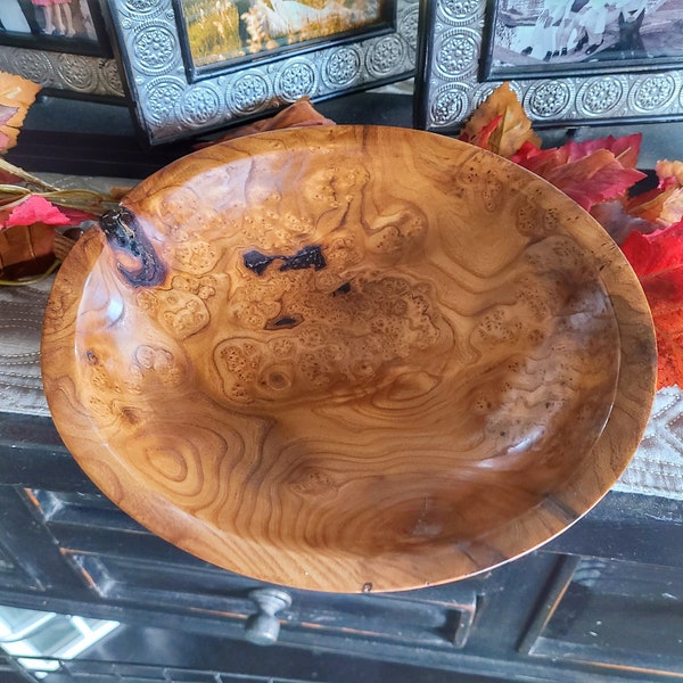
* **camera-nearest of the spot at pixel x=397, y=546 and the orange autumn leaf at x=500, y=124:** the spot at pixel x=397, y=546
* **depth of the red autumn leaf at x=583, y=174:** 62.6 centimetres
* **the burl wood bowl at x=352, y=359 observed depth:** 61.8 centimetres
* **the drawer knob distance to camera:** 81.5 centimetres
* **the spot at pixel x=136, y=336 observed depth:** 58.7 centimetres
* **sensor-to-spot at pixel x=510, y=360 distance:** 58.7 centimetres
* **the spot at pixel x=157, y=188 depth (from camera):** 58.8 centimetres
